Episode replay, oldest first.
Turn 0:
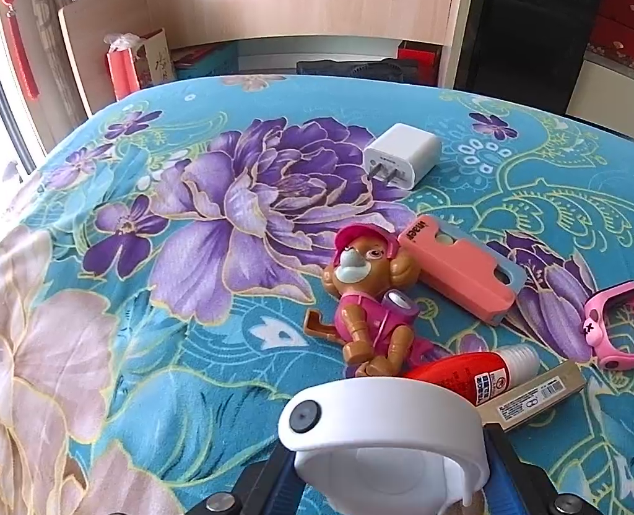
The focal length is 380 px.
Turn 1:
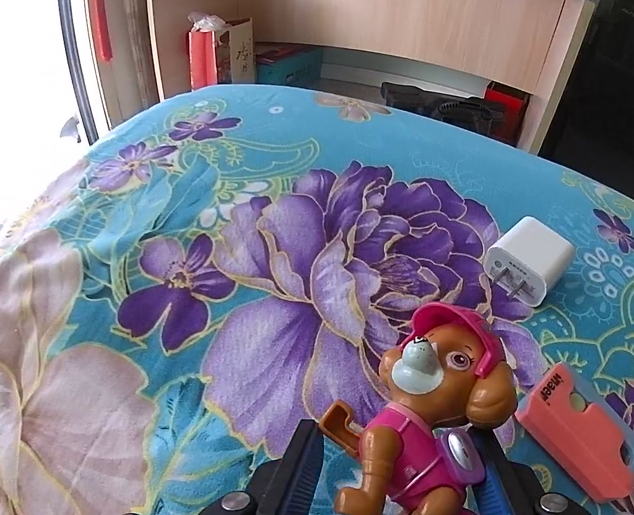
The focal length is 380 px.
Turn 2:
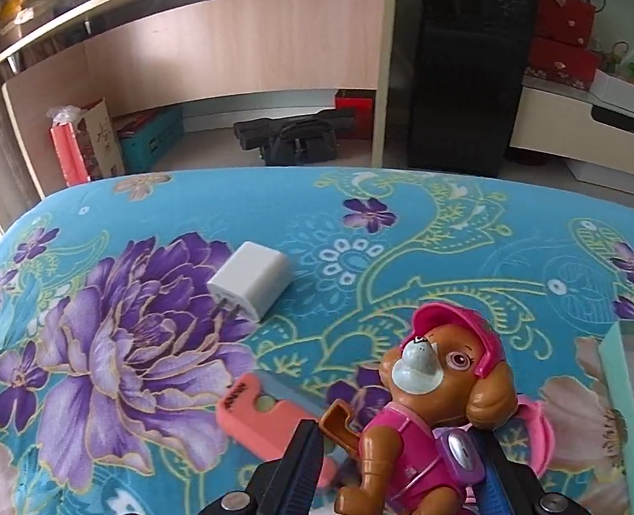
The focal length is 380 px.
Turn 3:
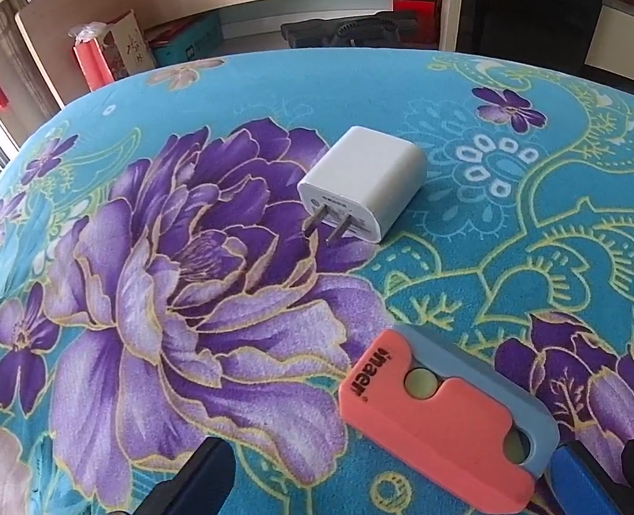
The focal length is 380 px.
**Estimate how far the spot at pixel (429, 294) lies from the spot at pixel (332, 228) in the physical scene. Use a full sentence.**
In the real scene, the spot at pixel (332, 228) and the spot at pixel (429, 294) are separated by 54 mm, point to point.

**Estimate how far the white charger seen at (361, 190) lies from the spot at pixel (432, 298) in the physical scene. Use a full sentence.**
The distance from the spot at pixel (432, 298) to the white charger seen at (361, 190) is 51 mm.

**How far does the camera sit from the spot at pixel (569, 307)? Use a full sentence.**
The z-distance from the camera to the spot at pixel (569, 307) is 130 mm.

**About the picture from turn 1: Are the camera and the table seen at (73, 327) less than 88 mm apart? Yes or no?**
no

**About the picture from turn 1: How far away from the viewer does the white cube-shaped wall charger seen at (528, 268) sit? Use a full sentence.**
In camera coordinates, the white cube-shaped wall charger seen at (528, 268) has a depth of 182 mm.

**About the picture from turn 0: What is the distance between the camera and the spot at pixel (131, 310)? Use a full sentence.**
From where the picture was taken, the spot at pixel (131, 310) is about 201 mm away.

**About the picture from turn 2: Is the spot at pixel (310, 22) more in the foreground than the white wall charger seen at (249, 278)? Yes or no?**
no

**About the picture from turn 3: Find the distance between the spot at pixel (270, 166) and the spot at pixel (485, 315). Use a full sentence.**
Between the spot at pixel (270, 166) and the spot at pixel (485, 315), the distance is 132 mm.

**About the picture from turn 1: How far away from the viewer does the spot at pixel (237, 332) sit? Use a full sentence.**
The spot at pixel (237, 332) lies at roughly 180 mm from the camera.

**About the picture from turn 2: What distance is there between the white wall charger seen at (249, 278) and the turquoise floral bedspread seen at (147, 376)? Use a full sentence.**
The white wall charger seen at (249, 278) and the turquoise floral bedspread seen at (147, 376) are 90 mm apart.

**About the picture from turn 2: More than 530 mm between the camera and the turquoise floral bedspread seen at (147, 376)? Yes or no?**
no

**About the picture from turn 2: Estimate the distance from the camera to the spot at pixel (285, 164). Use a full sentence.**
From the lens, the spot at pixel (285, 164) is about 1206 mm away.

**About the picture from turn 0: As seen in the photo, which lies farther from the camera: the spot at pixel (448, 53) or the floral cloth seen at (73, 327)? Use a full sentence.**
When the spot at pixel (448, 53) and the floral cloth seen at (73, 327) are compared by camera distance, the farther is the spot at pixel (448, 53).

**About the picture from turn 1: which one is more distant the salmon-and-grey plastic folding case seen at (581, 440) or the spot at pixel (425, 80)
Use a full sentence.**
Comparing the salmon-and-grey plastic folding case seen at (581, 440) with the spot at pixel (425, 80), the object at greater depth is the spot at pixel (425, 80).

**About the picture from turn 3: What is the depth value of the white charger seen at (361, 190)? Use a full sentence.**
The distance from the camera to the white charger seen at (361, 190) comes out to 150 mm.

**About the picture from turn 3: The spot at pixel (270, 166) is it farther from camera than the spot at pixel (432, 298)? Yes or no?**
yes

